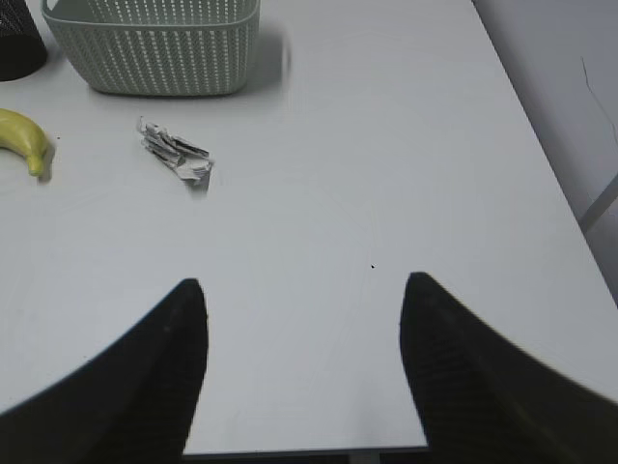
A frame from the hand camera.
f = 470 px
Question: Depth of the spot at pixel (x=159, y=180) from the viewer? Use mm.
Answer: About 431 mm.

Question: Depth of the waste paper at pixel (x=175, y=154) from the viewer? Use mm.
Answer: About 435 mm.

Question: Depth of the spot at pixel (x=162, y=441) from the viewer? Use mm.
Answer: About 87 mm.

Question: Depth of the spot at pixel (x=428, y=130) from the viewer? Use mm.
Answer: About 479 mm.

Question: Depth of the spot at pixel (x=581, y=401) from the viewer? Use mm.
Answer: About 68 mm.

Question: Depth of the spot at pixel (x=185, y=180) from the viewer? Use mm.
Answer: About 433 mm.

